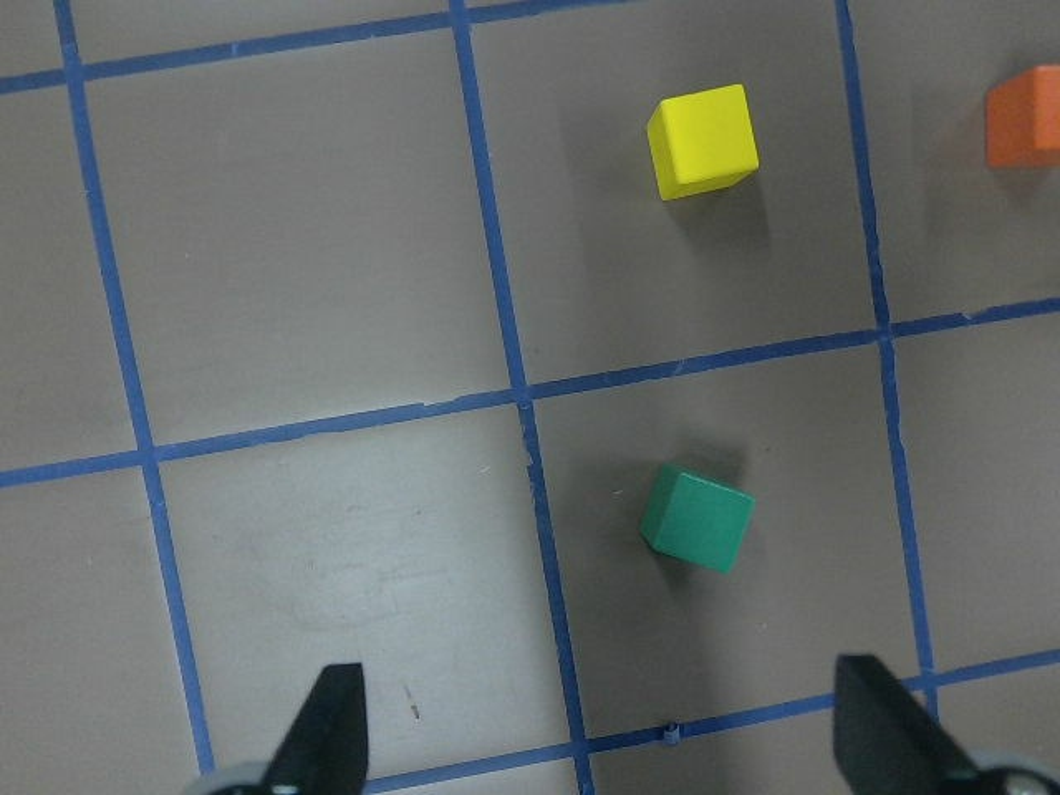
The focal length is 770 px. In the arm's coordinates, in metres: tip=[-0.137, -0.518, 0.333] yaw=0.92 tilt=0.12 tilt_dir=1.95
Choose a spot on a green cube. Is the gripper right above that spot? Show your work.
Green cube: pixel (698, 517)
Going straight down, the gripper lands at: (527, 484)
Gap right in the picture ≈ 0.098 m
Gap up in the picture ≈ -0.016 m
Picture right, in the arm's axes = (cos(yaw), sin(yaw)) = (cos(0.92), sin(0.92)) = (0.606, 0.796)
Picture up, in the arm's axes = (-sin(yaw), cos(yaw)) = (-0.796, 0.606)
Move = gap right × picture right + gap up × picture up = 0.098 × (0.606, 0.796) + (-0.016) × (-0.796, 0.606) = (0.072, 0.068) m
New position = tip + move = (-0.137, -0.518) + (0.072, 0.068) = (-0.065, -0.450) m
Distance to move = √(0.072² + 0.068²) = 0.099 m
Lined up (within 0.02 m)? 0.099 ≥ 0.02, so no
